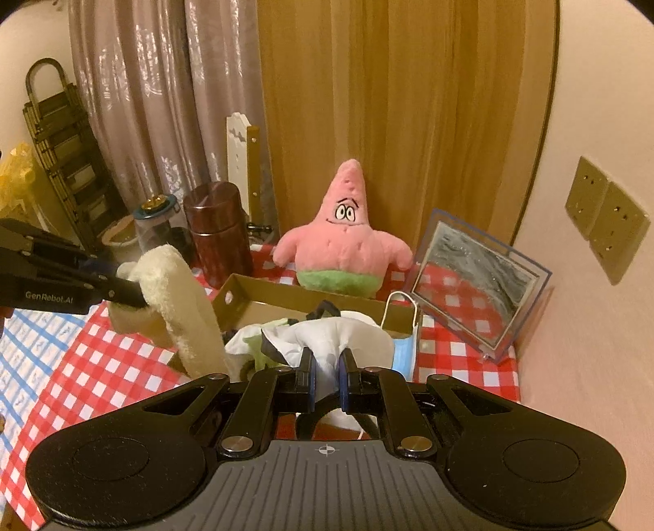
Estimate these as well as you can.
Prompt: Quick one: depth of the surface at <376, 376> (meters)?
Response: 0.093 m

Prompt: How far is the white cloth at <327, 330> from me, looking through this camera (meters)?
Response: 0.142 m

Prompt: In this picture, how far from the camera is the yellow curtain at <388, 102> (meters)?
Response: 0.439 m

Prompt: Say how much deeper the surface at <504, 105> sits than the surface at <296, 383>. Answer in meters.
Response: 0.287 m

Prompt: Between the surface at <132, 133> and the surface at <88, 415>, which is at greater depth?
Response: The surface at <132, 133>

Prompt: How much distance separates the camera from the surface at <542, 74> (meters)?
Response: 0.319 m

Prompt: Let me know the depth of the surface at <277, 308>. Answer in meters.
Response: 0.548 m

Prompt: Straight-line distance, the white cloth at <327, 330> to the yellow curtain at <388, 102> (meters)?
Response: 0.452 m

